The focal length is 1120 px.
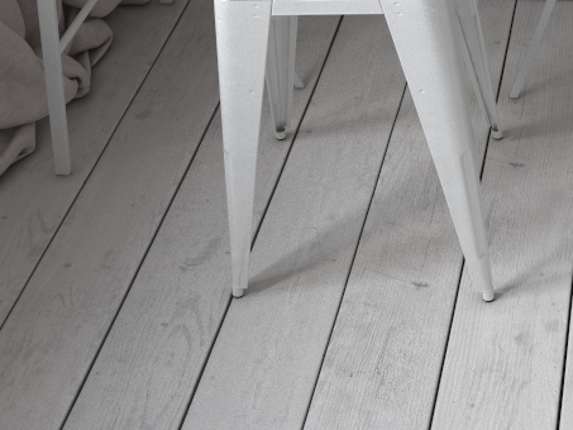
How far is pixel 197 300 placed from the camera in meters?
1.77

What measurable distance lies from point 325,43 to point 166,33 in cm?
34

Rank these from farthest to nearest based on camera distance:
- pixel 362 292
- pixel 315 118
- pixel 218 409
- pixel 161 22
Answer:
pixel 161 22
pixel 315 118
pixel 362 292
pixel 218 409

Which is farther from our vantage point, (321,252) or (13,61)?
(13,61)

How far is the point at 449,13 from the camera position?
143 cm

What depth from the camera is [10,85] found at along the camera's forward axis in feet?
6.74

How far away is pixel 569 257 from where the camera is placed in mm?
1715

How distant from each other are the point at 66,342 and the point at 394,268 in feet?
1.68

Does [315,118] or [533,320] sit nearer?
[533,320]

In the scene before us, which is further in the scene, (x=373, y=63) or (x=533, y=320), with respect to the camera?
(x=373, y=63)

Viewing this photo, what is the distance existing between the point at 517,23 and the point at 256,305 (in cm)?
86

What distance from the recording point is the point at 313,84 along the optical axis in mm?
2157

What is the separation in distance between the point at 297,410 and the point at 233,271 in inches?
10.4

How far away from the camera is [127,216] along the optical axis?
1945 millimetres

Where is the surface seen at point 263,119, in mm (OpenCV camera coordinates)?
(-40, -175, 2094)

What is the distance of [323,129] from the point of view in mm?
2046

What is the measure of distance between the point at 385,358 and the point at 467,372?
12 centimetres

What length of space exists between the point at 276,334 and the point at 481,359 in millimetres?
312

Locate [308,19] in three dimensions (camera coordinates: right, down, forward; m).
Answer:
(0.05, -0.40, 2.32)

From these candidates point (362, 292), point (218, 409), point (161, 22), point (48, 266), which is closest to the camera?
point (218, 409)

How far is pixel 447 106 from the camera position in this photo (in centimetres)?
148

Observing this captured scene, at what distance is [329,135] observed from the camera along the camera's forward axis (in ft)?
6.66

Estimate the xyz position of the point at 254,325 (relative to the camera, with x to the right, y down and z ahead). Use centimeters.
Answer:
(-5, 17, 171)
